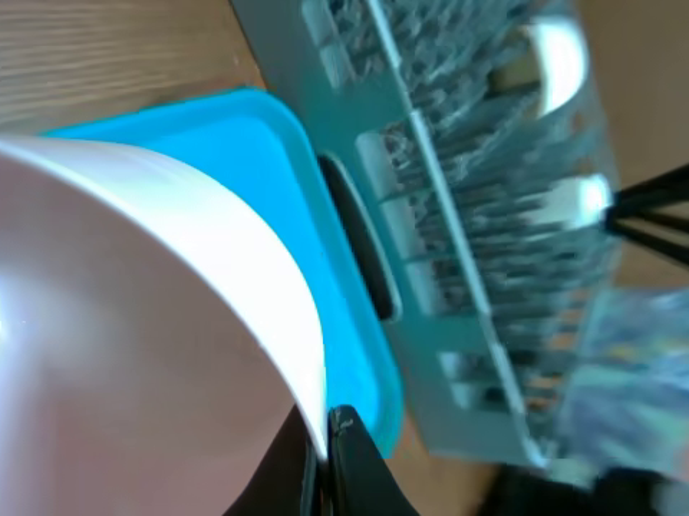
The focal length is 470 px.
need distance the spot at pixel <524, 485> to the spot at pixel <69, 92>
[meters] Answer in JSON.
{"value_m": 0.551}
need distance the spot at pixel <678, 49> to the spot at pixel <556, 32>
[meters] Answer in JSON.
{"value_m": 0.305}
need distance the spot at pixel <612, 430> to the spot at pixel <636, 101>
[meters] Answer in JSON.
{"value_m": 0.676}
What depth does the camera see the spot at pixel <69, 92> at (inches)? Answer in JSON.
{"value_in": 9.5}
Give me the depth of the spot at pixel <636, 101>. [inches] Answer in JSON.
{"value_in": 30.4}
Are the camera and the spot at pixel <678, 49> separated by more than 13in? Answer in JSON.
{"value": true}
